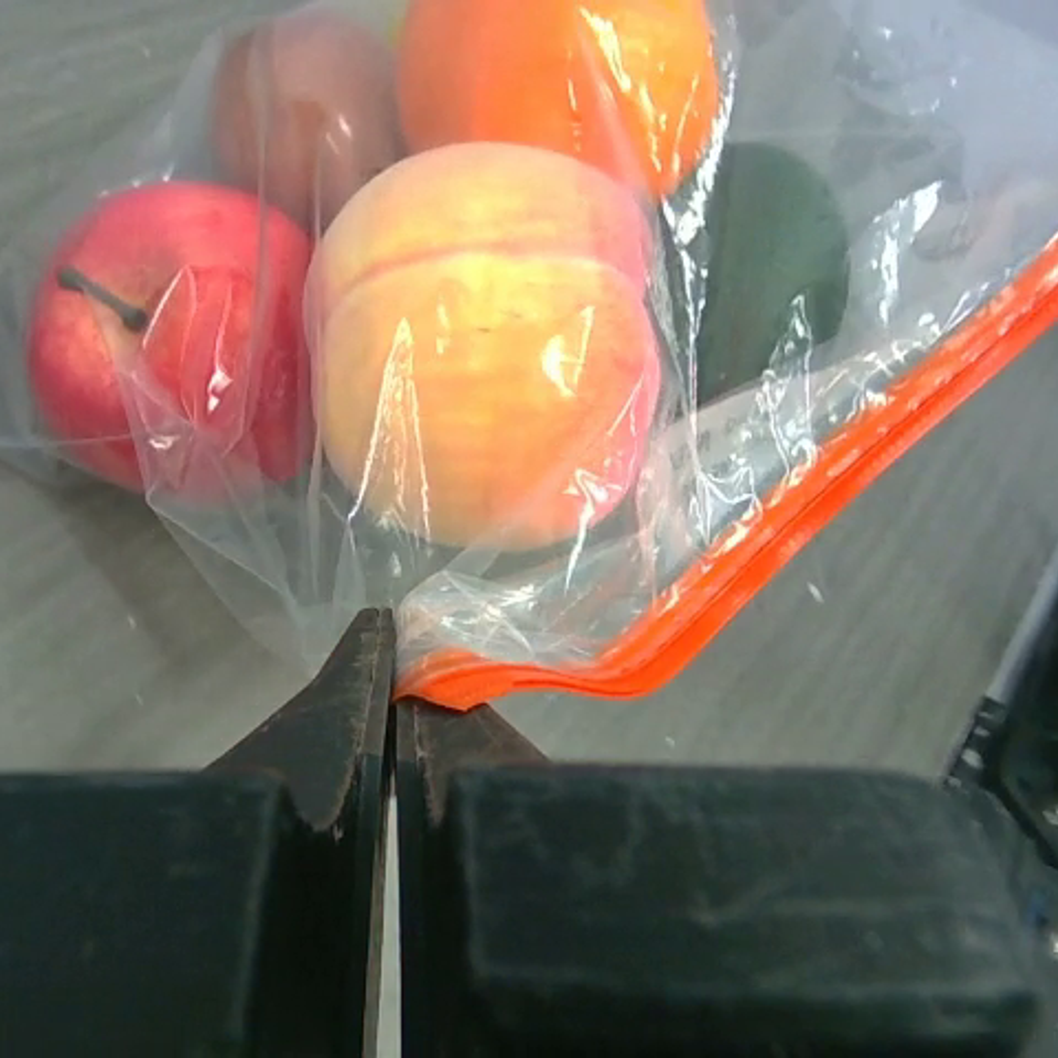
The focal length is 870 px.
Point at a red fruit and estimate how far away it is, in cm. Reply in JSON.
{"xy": [173, 287], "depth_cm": 18.8}
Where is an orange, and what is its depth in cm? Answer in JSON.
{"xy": [609, 82], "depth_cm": 17.6}
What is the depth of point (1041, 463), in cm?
48.7
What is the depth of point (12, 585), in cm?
22.6
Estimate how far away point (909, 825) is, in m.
0.033
